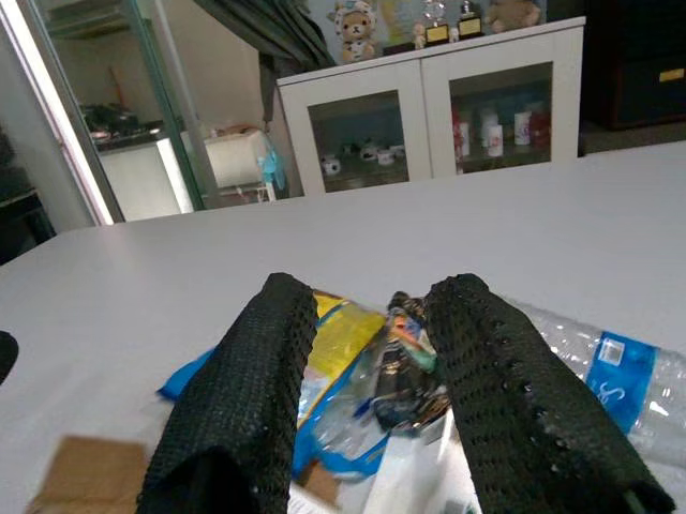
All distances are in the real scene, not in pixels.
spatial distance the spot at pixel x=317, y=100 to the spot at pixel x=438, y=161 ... 33 cm
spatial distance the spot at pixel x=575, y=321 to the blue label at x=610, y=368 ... 3 cm
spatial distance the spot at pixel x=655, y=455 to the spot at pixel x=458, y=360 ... 17 cm
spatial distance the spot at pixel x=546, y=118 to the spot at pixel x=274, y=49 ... 78 cm
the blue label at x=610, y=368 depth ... 19 cm
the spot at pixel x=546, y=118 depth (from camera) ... 101 cm
